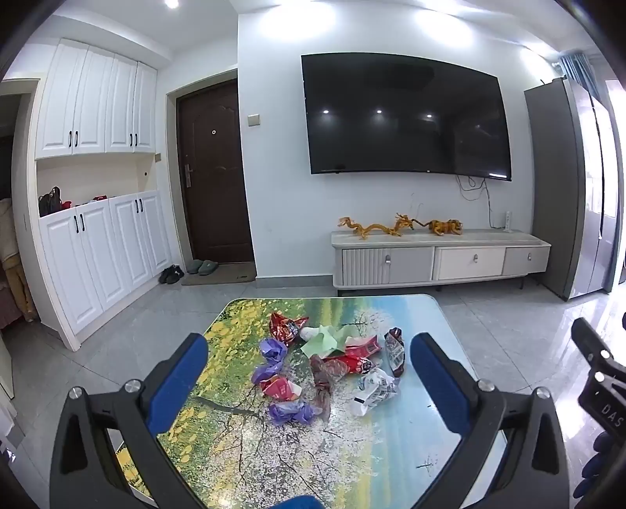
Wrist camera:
depth gap pixel 226,280 vs pixel 249,429 - 5.7 feet
viewer distance to pixel 378,195 - 4.9 feet
pixel 490,304 z distance from camera - 4.1 feet
foreground pick, pixel 405,168 vs pixel 328,268 - pixel 405,168
depth to pixel 251,464 - 0.7 feet
